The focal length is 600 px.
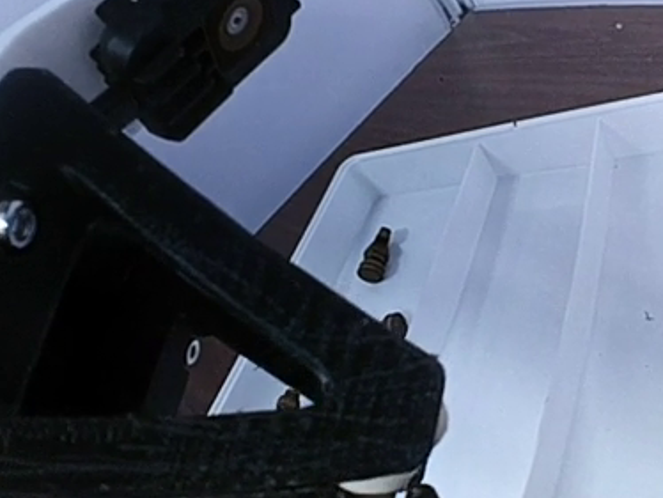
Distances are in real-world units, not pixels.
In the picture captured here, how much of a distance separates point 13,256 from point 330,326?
0.046m

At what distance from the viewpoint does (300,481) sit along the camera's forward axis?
0.236ft

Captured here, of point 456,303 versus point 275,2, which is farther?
point 456,303

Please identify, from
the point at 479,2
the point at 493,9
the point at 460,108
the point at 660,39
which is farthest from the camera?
the point at 479,2

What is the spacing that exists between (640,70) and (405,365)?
0.384 meters

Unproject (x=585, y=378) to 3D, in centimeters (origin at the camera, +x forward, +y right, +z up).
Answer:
(25.2, 11.4, -6.0)

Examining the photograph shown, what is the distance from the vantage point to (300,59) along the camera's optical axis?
22.66 inches

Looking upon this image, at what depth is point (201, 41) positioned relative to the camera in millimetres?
134

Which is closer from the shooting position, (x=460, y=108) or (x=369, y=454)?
(x=369, y=454)

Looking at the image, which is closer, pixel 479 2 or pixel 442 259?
pixel 442 259

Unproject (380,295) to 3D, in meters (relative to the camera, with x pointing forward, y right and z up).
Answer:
(0.372, 0.030, -0.029)

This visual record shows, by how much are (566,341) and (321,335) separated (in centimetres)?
20.2

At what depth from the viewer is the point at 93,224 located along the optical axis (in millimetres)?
89

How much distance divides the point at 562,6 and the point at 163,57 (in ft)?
1.579

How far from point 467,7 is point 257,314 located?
636mm

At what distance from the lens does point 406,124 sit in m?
0.506

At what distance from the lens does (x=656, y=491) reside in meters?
0.199

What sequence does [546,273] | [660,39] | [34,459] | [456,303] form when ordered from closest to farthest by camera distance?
[34,459] → [546,273] → [456,303] → [660,39]

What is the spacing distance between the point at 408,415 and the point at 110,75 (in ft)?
0.334

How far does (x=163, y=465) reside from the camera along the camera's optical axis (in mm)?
70

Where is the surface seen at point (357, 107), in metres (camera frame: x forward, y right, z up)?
(0.623, 0.027, 0.149)

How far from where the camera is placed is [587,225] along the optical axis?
0.284m

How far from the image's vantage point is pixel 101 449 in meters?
0.069
